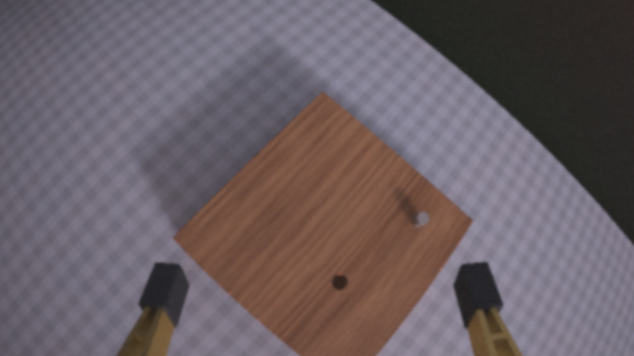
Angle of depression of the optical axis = 72 deg
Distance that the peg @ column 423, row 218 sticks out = 0.4 in
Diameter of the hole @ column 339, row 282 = 0.3 in
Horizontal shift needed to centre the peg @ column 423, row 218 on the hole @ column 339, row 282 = 2.2 in
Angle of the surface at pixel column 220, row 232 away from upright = 90 deg
